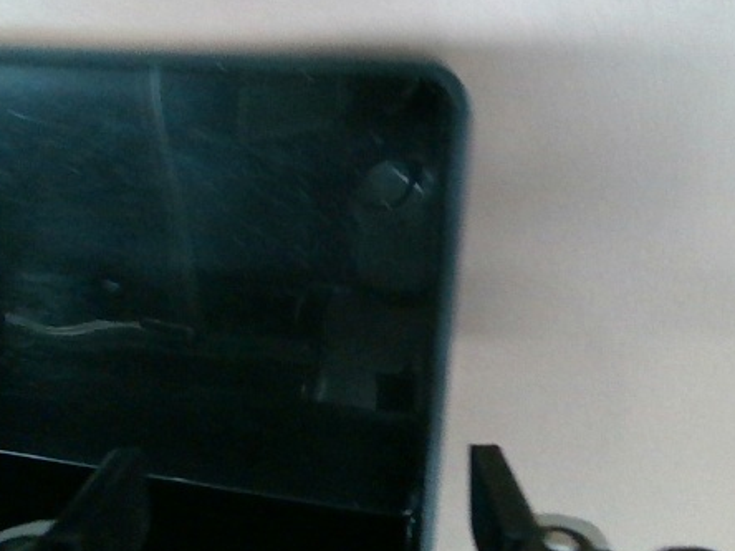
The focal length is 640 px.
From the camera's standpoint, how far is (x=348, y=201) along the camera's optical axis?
0.244 m

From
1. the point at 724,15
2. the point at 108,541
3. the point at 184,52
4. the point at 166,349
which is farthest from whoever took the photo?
the point at 166,349

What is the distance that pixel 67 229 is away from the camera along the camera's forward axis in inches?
10.89

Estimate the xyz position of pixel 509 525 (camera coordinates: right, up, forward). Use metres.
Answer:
(0.026, -0.045, 0.120)

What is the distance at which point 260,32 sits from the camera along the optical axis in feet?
0.822

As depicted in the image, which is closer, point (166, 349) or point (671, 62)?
point (671, 62)

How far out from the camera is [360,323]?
26.5cm

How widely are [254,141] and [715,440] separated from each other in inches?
9.30

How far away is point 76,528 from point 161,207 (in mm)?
163

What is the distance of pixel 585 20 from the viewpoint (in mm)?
229

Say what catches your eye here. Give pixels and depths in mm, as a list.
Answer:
- box (149,247): 268 mm

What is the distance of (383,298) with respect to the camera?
0.260 metres

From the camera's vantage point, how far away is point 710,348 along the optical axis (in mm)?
271

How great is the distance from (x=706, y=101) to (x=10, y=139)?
0.914 ft

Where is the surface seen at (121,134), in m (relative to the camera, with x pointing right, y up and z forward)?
(-0.099, 0.057, 0.252)

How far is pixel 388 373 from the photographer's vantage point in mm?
273

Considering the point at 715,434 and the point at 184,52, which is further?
the point at 715,434

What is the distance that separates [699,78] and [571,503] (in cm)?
20.0
